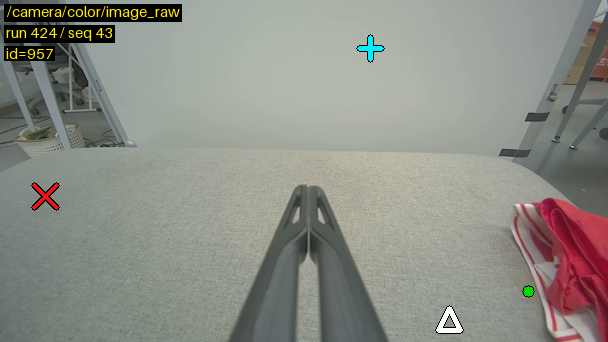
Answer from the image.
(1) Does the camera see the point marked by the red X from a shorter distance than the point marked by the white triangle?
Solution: No
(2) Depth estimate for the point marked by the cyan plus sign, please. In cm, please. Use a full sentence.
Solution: From the lens, the point marked by the cyan plus sign is about 52.1 cm away.
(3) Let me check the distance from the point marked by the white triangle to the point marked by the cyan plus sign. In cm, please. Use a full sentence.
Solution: Going straight from the point marked by the white triangle to the point marked by the cyan plus sign covers 50.8 cm.
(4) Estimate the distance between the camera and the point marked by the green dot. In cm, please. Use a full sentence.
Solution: In camera coordinates, the point marked by the green dot has a depth of 21.6 cm.
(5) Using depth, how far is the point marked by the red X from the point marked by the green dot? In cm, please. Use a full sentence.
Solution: Taking depth into account, the point marked by the red X and the point marked by the green dot are 65.1 cm apart.
